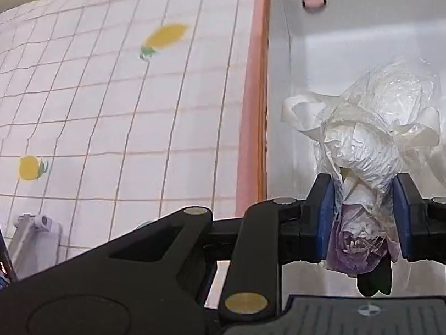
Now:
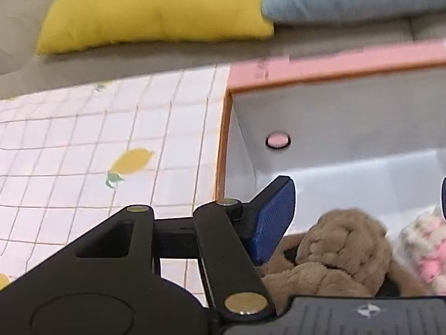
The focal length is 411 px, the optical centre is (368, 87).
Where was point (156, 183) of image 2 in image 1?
[190, 52]
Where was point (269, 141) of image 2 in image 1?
[305, 1]
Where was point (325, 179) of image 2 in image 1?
[359, 43]
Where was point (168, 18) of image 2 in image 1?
out of view
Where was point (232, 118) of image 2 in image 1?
out of view
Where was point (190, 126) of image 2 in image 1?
[224, 2]
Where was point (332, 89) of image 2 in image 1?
out of view
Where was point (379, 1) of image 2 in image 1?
out of view
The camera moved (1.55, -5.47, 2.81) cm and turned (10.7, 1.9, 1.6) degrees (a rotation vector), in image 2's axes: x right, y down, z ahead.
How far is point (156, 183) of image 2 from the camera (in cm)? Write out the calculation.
Match in image 1: (190, 52)
Lens distortion: too large to triangulate
Depth by eye ≈ 37.9 cm
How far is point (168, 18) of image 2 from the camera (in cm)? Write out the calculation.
Match in image 1: out of view, so can't triangulate
Depth by eye ≈ 52.4 cm
